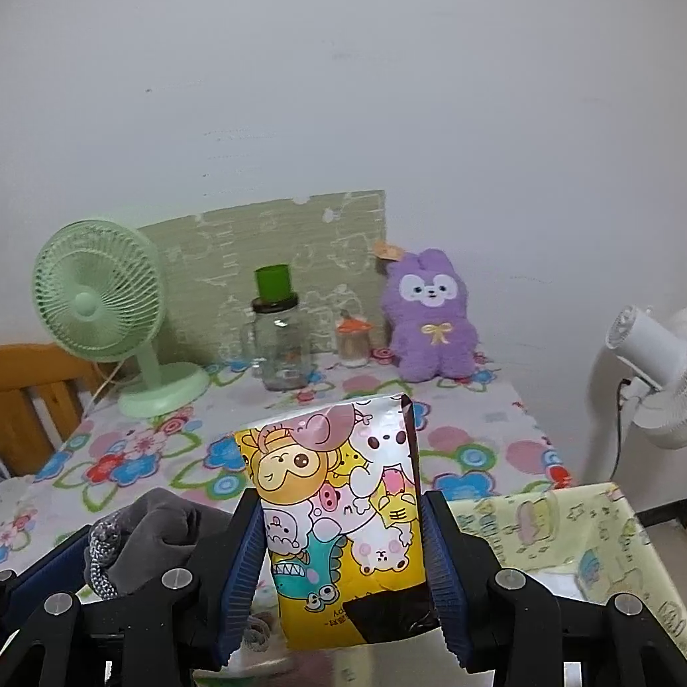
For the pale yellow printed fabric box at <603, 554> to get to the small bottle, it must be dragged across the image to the left.
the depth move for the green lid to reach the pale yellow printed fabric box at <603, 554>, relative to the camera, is closer
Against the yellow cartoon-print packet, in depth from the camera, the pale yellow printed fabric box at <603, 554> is farther.
